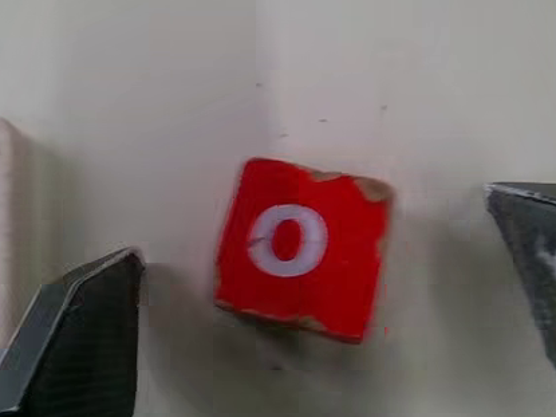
**The surface at (184, 394) is less than 0.043 meters from camera, true?
(1) Yes
(2) No**
(2)

**Camera-to-surface at (126, 276) range?
(1) 0.048 meters
(2) 0.089 meters
(3) 0.166 meters
(4) 0.026 meters**
(2)

**Is the surface at (410, 268) nearer than 0.073 meters to the camera or not?
(1) Yes
(2) No**
(2)

**The surface at (178, 70) is it farther from camera than the surface at (150, 366)?
(1) Yes
(2) No**
(1)

**Camera distance of the surface at (253, 193)?
(1) 0.204 meters
(2) 0.049 meters
(3) 0.024 meters
(4) 0.100 meters**
(4)

**Distance between the surface at (253, 193) and the surface at (184, 394) please
(1) 0.026 meters
(2) 0.100 meters
(3) 0.041 meters
(4) 0.064 meters**
(3)

**What's the distance from my viewpoint to the surface at (78, 271)?
(1) 0.190 meters
(2) 0.055 meters
(3) 0.125 meters
(4) 0.083 meters**
(4)

**How far off is the surface at (78, 271) from the surface at (178, 70)?
(1) 0.058 meters
(2) 0.041 meters**
(1)

